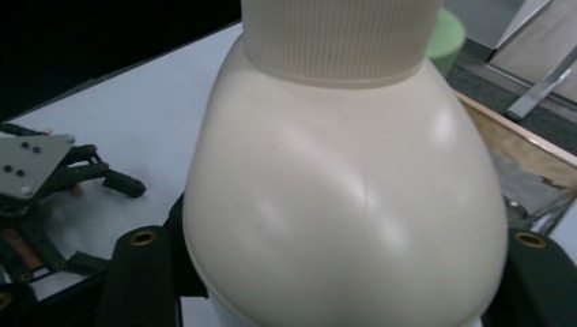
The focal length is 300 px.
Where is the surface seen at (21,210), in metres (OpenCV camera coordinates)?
(-0.215, 0.038, 0.236)

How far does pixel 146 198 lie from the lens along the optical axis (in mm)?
332

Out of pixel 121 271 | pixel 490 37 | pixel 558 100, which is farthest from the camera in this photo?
pixel 490 37

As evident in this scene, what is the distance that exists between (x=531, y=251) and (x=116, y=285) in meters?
0.096

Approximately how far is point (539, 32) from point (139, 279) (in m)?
2.269

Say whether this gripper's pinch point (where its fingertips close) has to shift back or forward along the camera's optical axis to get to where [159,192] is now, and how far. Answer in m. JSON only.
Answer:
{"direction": "forward", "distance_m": 0.225}

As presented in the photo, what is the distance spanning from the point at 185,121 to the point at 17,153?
0.666 ft

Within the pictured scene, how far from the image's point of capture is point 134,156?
0.367 m

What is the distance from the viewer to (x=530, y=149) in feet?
0.937

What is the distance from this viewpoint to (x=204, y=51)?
0.493m

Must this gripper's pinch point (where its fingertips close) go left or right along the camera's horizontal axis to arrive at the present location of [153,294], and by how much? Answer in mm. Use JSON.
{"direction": "left", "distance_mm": 36}

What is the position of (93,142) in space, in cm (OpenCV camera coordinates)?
(-25.2, -2.7, 38.0)

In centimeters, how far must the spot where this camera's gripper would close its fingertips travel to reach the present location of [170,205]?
25.9

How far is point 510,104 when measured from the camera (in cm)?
132.1

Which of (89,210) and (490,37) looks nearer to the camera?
(89,210)

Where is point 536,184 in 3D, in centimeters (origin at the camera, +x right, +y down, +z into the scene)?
(25.2, 2.2, 29.7)

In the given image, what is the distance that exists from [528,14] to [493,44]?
0.890 feet

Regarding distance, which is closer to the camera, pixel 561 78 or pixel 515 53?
pixel 561 78

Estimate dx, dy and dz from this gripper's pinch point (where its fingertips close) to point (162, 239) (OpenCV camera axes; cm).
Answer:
(-4.1, 1.3, -3.6)

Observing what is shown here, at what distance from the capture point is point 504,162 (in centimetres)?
31.2

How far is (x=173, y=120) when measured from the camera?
40.2 cm

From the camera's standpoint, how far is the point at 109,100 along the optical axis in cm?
42.5

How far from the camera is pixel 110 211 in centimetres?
32.3

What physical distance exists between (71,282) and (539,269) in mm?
349

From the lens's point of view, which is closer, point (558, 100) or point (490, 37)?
point (558, 100)

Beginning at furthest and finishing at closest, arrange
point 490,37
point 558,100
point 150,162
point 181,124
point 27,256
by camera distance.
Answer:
point 490,37 > point 558,100 > point 181,124 > point 150,162 > point 27,256

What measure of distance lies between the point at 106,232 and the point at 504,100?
5.261 feet
